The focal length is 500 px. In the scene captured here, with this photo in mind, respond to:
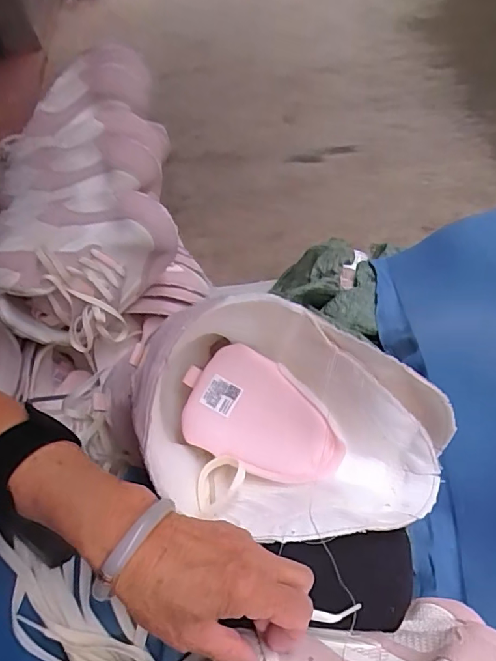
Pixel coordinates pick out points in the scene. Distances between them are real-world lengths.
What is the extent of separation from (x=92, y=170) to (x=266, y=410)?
42.2cm

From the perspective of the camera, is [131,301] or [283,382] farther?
[131,301]

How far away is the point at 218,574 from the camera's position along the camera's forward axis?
0.847 feet

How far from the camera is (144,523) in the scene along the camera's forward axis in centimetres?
27.4

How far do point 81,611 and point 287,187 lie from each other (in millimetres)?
1306

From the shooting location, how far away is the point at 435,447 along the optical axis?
360mm

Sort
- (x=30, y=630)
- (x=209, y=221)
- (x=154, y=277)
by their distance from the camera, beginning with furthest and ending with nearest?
(x=209, y=221) > (x=154, y=277) > (x=30, y=630)

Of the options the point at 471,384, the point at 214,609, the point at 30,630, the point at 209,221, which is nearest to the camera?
the point at 214,609

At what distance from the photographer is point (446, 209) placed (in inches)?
50.17

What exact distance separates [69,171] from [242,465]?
457mm

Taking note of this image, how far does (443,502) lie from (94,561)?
0.444 metres

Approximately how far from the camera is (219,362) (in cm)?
39.8

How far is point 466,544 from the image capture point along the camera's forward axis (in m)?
0.530

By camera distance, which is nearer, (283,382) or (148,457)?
(148,457)

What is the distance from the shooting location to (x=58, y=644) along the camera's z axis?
31.3 cm

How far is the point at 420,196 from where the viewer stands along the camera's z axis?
133.0 centimetres

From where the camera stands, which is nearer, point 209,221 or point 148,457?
point 148,457

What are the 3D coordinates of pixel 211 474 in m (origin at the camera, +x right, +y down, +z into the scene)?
(-0.027, 0.111, 0.377)

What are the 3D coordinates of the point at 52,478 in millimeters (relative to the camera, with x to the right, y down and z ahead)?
(-108, 84, 281)

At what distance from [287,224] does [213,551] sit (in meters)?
1.070

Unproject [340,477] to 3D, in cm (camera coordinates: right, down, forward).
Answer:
(7.1, 11.2, 36.6)

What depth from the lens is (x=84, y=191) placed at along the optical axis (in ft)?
2.184

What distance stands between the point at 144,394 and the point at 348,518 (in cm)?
15.8
